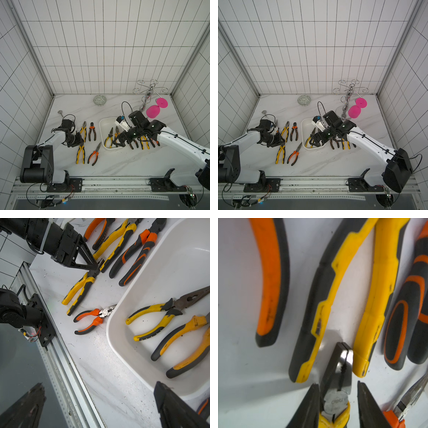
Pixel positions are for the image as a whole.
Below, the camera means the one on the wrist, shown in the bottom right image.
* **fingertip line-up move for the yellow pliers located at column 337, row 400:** right by 0.001 meters / down by 0.005 meters
